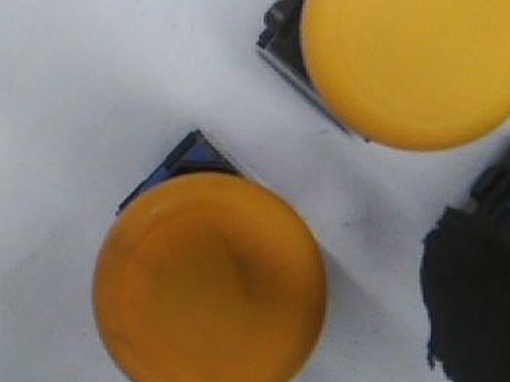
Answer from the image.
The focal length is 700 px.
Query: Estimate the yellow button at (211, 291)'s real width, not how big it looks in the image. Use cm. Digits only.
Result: 3.8
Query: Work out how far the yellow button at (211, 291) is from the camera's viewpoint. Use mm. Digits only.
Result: 113
